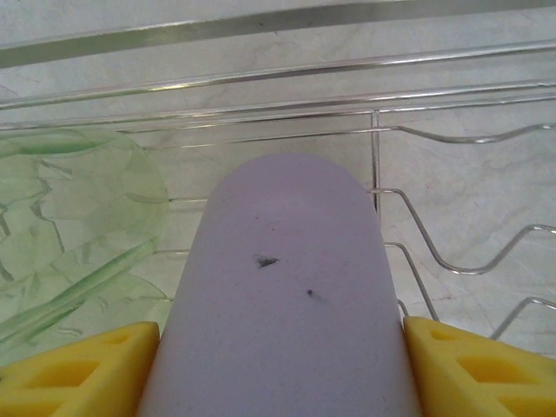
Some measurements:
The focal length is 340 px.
camera range to the spot at x=221, y=401: 2.4 in
further back: the spot at x=194, y=258 or the spot at x=214, y=129: the spot at x=214, y=129
depth to the spot at x=328, y=241: 3.5 in
range to the spot at x=90, y=165: 8.3 in
the spot at x=90, y=165 to the spot at x=128, y=84 straight line: 2.2 in
the spot at x=128, y=84 z-depth: 8.2 in
the spot at x=492, y=105 distance to camera: 7.4 in
